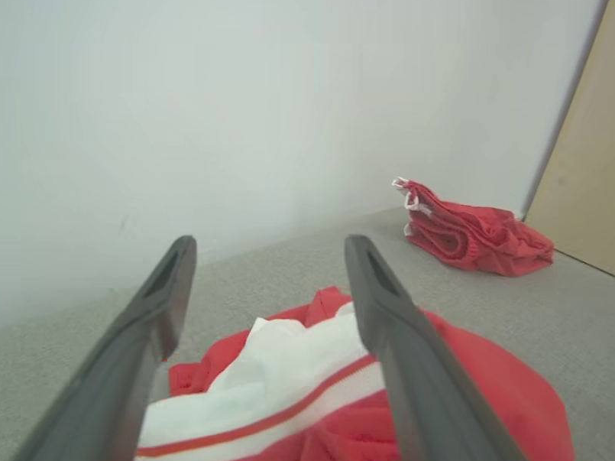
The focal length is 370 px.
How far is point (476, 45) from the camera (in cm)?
72.4
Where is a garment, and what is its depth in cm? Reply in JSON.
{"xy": [477, 238], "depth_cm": 38.4}
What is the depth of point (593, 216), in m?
0.963
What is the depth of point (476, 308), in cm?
35.2
